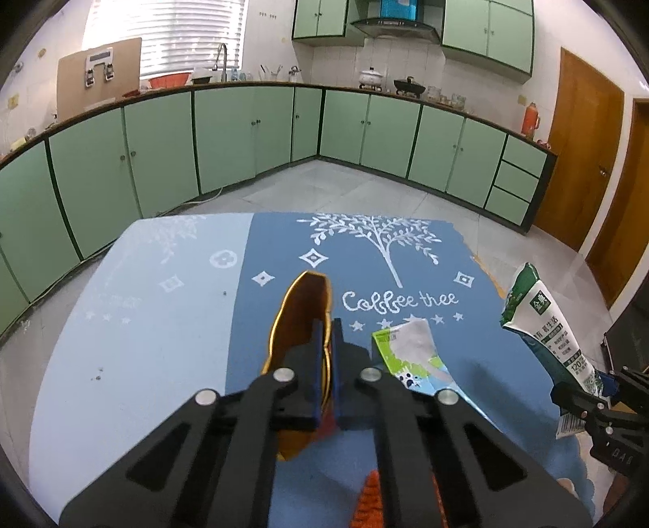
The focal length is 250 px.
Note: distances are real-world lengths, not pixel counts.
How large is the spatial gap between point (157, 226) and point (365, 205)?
1444 millimetres

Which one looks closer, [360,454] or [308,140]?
[360,454]

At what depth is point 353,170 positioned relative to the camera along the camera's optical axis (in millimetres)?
2214

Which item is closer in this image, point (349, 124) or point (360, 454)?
point (360, 454)

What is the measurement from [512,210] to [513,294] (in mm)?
2095

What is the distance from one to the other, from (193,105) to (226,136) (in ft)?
1.130

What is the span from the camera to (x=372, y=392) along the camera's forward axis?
70 mm

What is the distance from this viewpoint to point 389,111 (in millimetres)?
1781

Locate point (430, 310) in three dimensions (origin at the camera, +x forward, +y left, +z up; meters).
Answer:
(0.240, -0.108, -0.045)

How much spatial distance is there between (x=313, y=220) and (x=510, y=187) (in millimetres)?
2005

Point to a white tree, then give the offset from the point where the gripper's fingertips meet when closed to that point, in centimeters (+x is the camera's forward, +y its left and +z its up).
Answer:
[387, 256], offset (17.3, -7.6, 4.8)

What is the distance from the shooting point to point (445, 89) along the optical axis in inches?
70.00

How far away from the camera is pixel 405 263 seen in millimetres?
297

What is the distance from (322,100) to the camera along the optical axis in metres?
2.009

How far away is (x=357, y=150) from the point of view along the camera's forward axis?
214.2cm

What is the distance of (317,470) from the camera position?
0.396 ft

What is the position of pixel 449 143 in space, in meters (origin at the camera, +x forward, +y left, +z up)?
(1.662, -0.992, 0.988)

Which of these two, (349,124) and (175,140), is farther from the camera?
(349,124)
